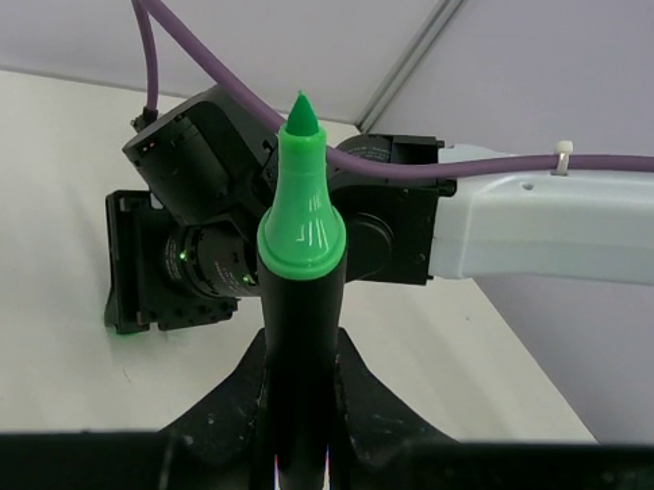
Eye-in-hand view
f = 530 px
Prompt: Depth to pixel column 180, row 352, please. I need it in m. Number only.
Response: 0.452

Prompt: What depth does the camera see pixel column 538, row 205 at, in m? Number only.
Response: 0.250

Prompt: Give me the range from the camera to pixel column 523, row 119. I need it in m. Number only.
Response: 0.842

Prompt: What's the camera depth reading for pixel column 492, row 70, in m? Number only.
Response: 0.873

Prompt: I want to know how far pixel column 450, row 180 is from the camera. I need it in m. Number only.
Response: 0.256

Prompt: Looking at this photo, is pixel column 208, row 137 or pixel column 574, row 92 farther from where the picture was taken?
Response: pixel column 574, row 92

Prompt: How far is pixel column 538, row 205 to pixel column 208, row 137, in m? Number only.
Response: 0.163

